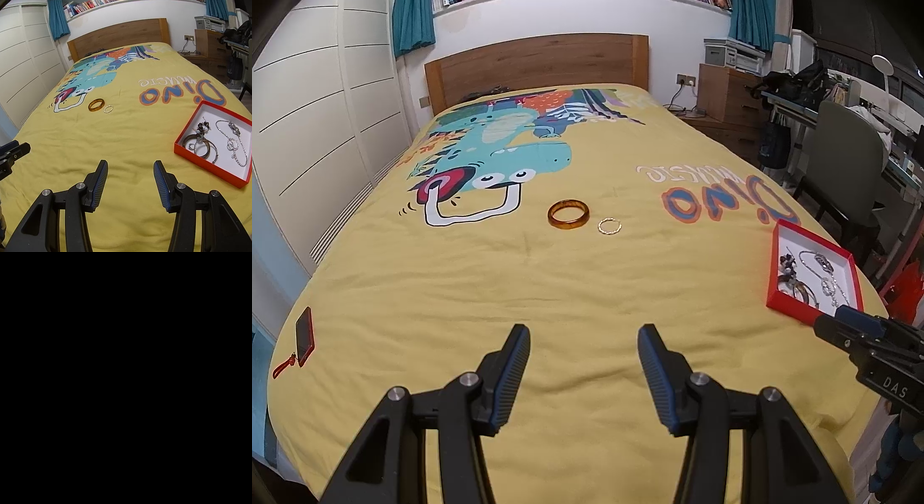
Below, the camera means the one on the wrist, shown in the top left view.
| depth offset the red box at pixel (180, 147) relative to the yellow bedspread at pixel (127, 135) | -10.0 centimeters |
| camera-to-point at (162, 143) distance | 29.2 centimeters |
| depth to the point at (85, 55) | 161.5 centimeters |
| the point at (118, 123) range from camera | 38.3 centimeters |
